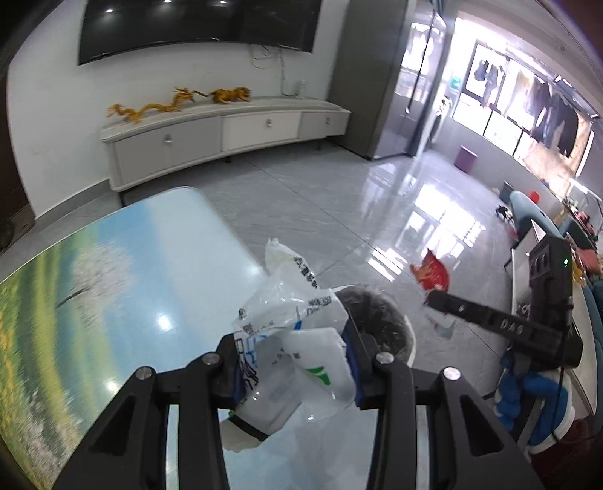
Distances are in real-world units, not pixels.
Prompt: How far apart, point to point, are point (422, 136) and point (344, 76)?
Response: 3.9 feet

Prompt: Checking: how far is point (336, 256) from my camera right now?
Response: 3.2 feet

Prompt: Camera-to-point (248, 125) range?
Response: 3.9 feet

